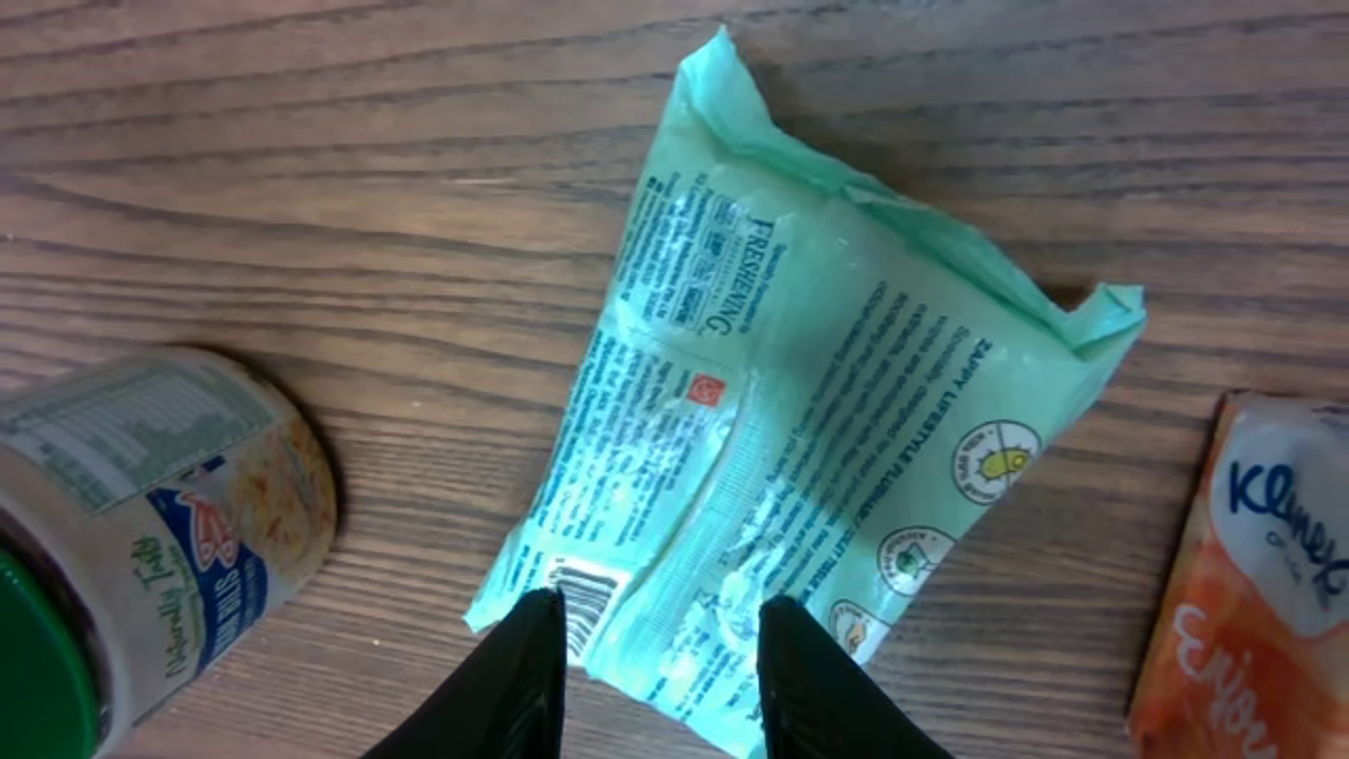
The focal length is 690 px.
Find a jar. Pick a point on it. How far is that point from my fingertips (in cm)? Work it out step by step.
Where the fingertips would meet: at (666, 627), depth ≈ 9.5 cm
Jar: at (171, 496), depth ≈ 12.2 cm
Ahead = object depth − fingertip depth = 12.2 − 9.5 = 2.7 cm
Right of the fingertips ≈ -8.9 cm
Down from the fingertips ≈ -1.3 cm
Straight-line distance = √(ahead² + right² + down²) = √(2.7² + (-8.9)² + (-1.3)²) = 9.4 cm
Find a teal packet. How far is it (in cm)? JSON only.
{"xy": [835, 376], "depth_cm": 11.2}
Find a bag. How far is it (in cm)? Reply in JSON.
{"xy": [1244, 684], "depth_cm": 10.4}
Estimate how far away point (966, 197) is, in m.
0.11
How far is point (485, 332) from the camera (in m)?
0.14
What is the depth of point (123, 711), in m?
0.11
